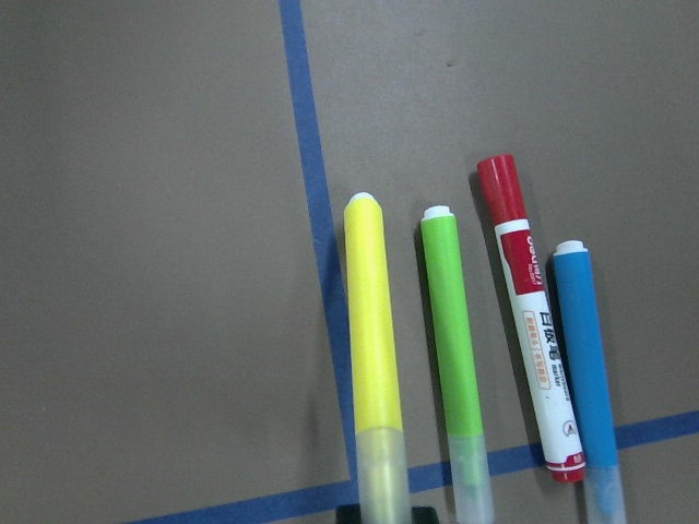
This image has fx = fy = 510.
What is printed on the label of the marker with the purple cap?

The marker with a printed label has a red cap, not a purple one.

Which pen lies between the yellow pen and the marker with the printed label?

The green pen

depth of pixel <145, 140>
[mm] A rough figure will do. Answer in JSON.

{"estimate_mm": 218}

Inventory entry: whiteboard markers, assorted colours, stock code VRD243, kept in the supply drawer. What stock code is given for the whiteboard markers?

VRD243

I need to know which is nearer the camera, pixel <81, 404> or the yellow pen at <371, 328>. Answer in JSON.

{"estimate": "yellow pen at <371, 328>"}

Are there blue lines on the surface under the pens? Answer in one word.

Yes

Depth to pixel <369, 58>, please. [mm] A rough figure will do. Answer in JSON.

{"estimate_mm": 241}

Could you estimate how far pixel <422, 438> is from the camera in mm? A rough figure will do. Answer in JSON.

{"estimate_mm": 217}

